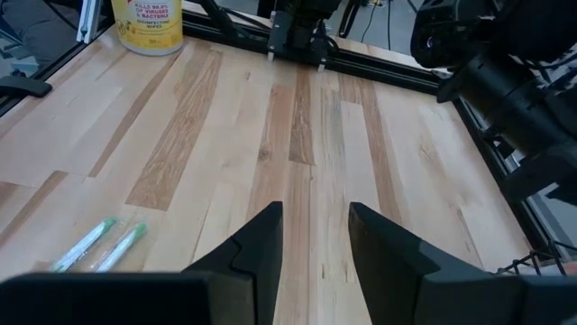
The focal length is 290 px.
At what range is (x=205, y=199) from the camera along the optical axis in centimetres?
34.7

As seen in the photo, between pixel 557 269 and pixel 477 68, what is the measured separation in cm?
20.5

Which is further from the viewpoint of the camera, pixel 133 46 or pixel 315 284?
pixel 133 46

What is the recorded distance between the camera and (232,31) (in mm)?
587

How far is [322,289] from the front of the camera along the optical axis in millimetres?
305

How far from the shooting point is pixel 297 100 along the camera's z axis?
522 mm

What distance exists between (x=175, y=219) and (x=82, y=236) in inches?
3.43

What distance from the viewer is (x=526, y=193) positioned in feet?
0.73

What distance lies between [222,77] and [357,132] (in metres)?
0.26

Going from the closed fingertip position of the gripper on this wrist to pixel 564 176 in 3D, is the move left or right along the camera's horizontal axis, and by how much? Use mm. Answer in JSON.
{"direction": "right", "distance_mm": 183}

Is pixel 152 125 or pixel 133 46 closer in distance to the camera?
pixel 152 125

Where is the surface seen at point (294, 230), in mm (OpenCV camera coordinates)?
(6, 80, 345)

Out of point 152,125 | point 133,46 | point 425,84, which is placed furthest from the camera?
point 425,84

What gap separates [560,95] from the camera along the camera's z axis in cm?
24.6

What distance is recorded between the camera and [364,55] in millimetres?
663

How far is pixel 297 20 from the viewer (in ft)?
1.85

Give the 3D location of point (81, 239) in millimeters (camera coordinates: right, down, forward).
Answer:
(-203, 75, 284)

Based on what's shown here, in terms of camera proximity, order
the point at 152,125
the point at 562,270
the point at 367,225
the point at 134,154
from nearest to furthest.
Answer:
1. the point at 367,225
2. the point at 562,270
3. the point at 134,154
4. the point at 152,125

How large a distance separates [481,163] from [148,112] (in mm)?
562

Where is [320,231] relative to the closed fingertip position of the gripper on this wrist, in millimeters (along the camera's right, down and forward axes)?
(27, 64, 243)

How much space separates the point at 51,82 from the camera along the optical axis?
1.368 ft

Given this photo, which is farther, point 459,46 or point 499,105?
point 459,46

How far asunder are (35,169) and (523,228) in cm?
64.5

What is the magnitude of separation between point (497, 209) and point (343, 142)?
258 millimetres

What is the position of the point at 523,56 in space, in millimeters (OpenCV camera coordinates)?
(205, -93, 253)

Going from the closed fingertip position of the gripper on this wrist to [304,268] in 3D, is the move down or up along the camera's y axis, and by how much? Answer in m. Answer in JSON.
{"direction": "down", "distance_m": 0.095}

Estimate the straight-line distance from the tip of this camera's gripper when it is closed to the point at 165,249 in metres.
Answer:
0.24
